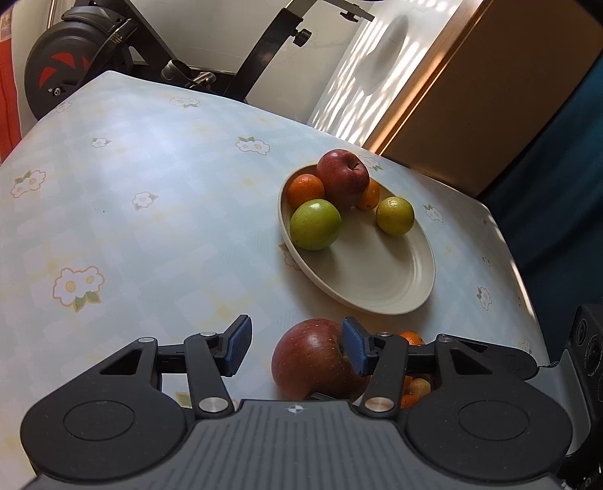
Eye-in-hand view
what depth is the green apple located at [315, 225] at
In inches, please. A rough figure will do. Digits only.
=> 10
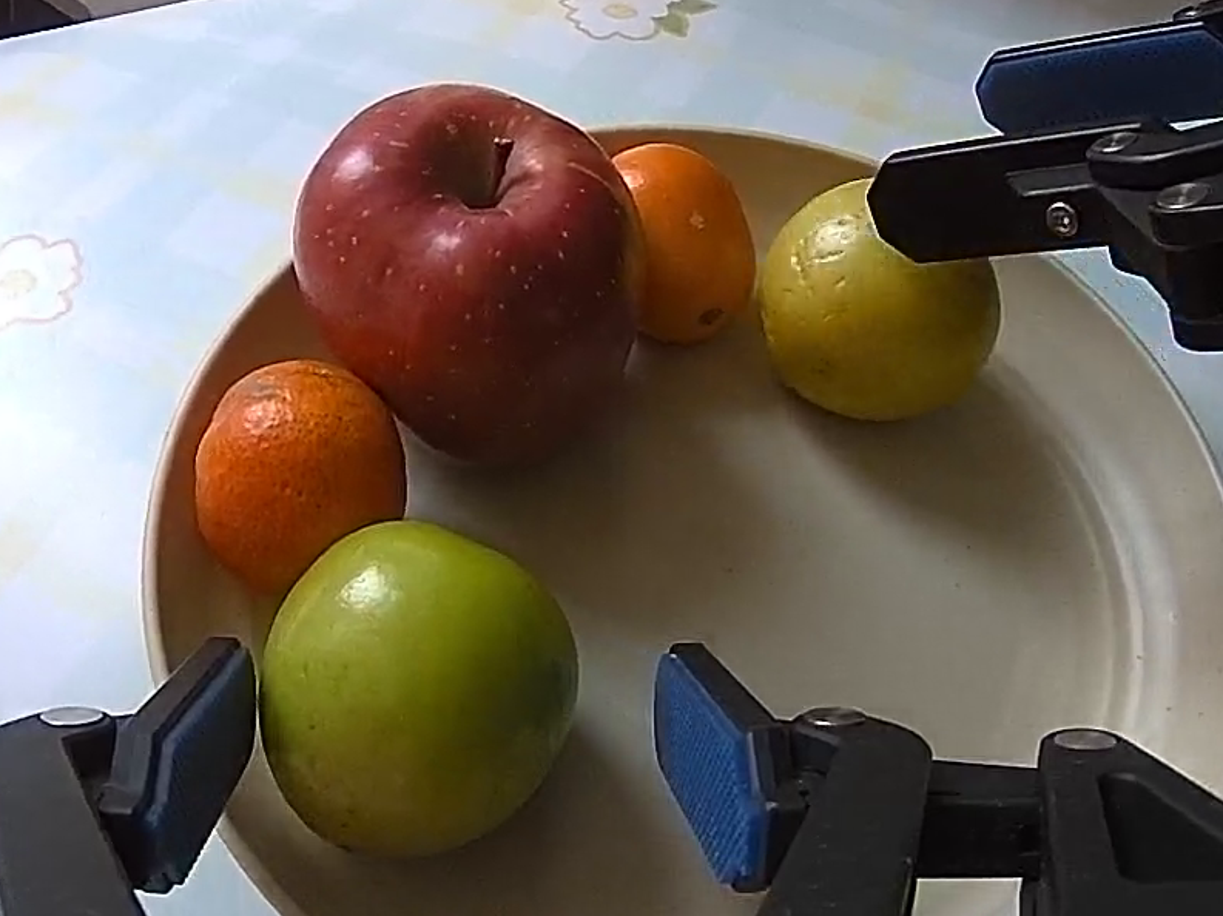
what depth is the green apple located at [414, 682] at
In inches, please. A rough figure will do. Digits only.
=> 6
